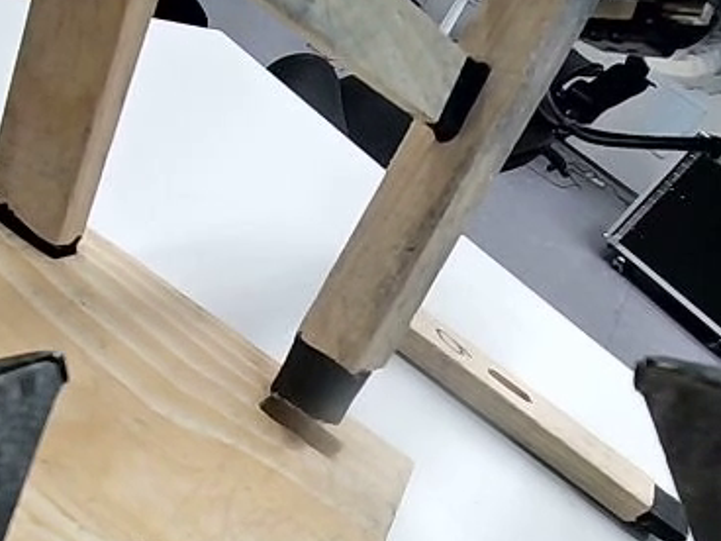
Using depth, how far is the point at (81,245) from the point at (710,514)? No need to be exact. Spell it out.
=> two hundred thirty-nine millimetres
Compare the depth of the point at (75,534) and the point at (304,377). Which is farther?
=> the point at (304,377)
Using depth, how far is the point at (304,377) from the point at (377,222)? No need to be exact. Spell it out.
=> sixty-six millimetres
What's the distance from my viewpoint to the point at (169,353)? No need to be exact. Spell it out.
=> two hundred twenty-six millimetres
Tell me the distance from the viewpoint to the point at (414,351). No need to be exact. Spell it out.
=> three hundred sixty-six millimetres
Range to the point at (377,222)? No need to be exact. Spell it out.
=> two hundred twenty-five millimetres
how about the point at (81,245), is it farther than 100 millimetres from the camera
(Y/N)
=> Y
